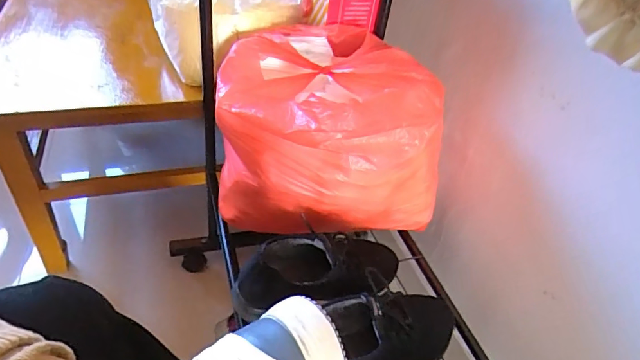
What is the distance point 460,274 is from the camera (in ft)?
2.437

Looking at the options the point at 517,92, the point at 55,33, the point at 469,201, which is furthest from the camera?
the point at 55,33

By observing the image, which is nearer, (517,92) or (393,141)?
(393,141)

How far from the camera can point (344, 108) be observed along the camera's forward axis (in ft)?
1.573

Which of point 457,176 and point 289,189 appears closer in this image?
point 289,189

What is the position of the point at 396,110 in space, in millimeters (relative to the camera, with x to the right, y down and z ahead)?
(97, -88, 545)

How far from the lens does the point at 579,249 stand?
0.541 m

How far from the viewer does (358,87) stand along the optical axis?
57.9 cm

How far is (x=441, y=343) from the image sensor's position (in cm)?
54.5

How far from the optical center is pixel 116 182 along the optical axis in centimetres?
78.3

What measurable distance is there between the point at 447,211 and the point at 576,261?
262 mm

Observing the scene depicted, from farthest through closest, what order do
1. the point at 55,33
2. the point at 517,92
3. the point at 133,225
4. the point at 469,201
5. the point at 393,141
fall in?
the point at 133,225
the point at 55,33
the point at 469,201
the point at 517,92
the point at 393,141

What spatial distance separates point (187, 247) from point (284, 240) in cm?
41.2

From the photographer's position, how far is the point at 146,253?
1117 millimetres

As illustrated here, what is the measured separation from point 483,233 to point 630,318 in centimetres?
23.8

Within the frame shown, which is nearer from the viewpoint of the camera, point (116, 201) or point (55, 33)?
point (55, 33)

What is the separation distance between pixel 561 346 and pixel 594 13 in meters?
0.426

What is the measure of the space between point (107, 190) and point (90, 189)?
0.028 metres

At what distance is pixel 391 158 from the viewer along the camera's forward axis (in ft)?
1.823

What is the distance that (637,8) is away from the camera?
1.099ft

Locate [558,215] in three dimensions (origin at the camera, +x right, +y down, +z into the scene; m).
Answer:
(0.313, 0.047, 0.563)

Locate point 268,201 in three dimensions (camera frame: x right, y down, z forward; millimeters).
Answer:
(-74, 31, 605)

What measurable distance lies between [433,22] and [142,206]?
841 millimetres
